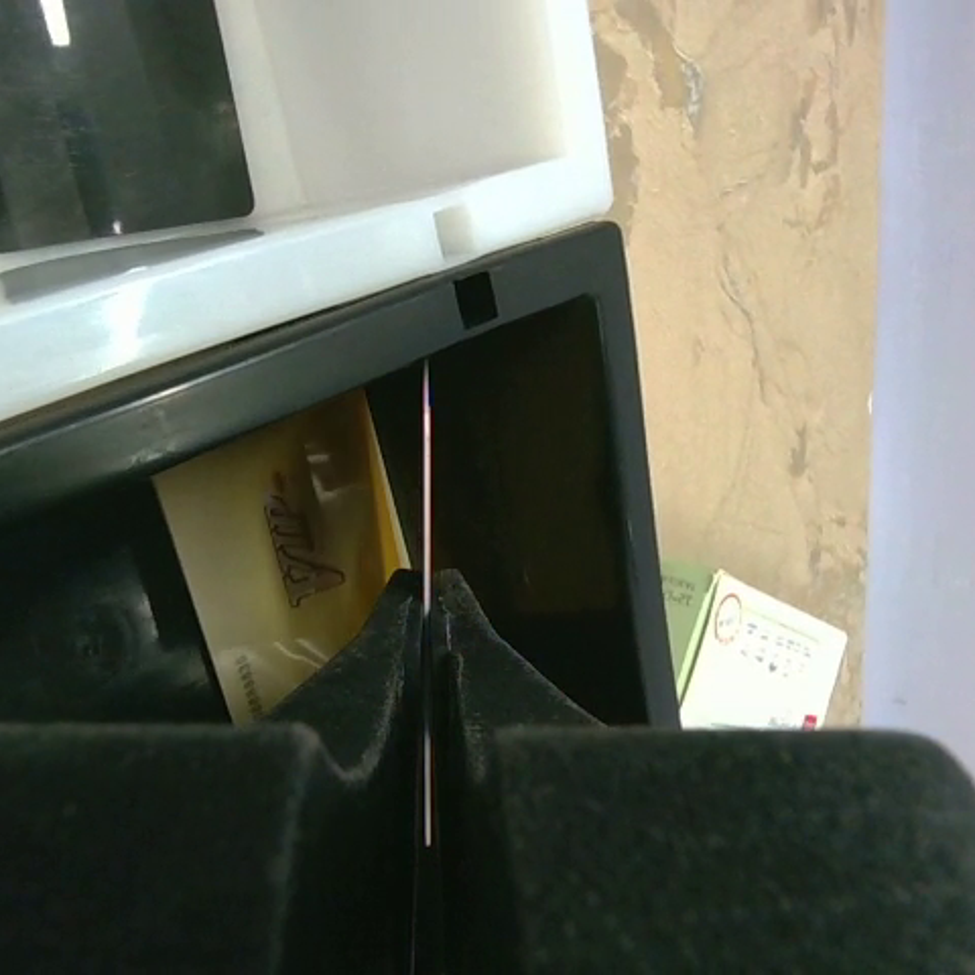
From the hand's current position, the dark grey card near 90,120 is to the left.
For the fingertips to be even with the dark grey card near 90,120, the arm must advance sixty-four millimetres.
